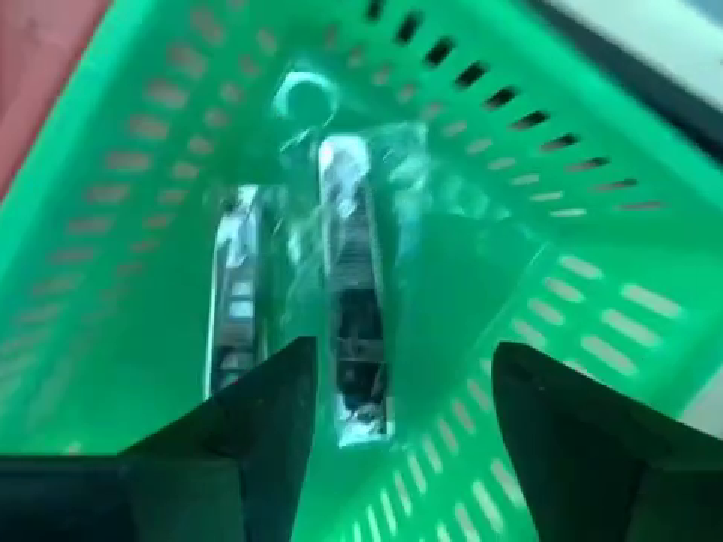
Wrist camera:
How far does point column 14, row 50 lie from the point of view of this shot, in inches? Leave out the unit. 4.6
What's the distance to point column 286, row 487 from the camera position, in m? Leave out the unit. 0.080
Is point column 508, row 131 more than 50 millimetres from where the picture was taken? Yes
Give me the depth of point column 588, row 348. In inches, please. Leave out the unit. 4.5
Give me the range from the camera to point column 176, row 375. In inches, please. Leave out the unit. 5.1
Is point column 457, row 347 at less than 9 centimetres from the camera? No
